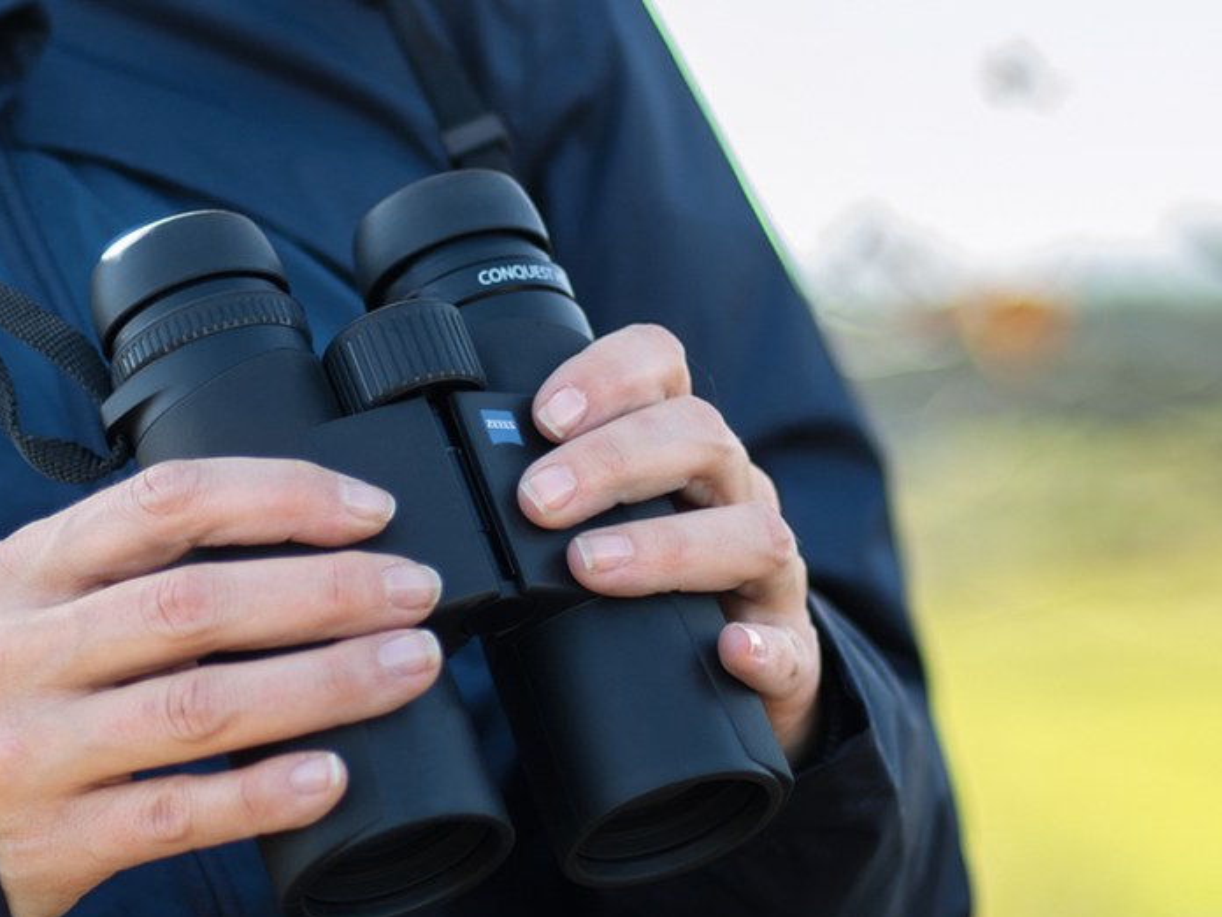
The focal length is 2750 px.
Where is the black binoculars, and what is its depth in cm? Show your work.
Pixel: (459, 517)
Endpoints: (237, 215), (631, 879)
Span in pixels = sqrt((631 - 237)^2 + (879 - 215)^2) = 772 px
Actual span: about 16.0 cm
Depth = focal length * actual span / span in pixels = 2750 * 16.0 / 772 = 57.0 cm
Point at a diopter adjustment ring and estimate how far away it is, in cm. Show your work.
Pixel: (206, 325)
Endpoints: (109, 364), (292, 297)
Span in pixels = sqrt((292 - 109)^2 + (364 - 297)^2) = 195 px
Actual span: about 4.1 cm
Depth = focal length * actual span / span in pixels = 2750 * 4.1 / 195 = 57.8 cm
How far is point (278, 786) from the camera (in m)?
0.52
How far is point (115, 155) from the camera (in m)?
0.66
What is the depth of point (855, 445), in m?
0.70
